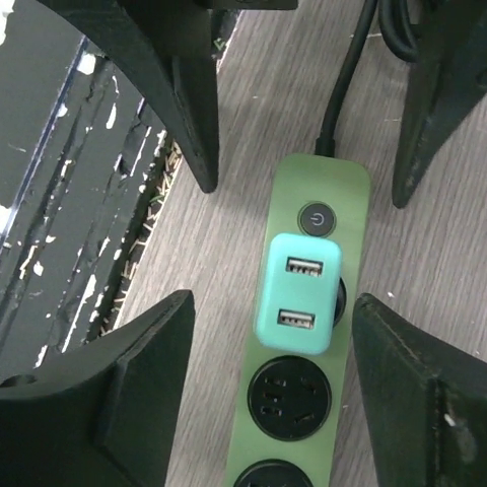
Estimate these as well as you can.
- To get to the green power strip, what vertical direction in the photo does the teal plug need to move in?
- up
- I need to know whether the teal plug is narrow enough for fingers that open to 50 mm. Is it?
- yes
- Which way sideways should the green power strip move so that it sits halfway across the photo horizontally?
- left
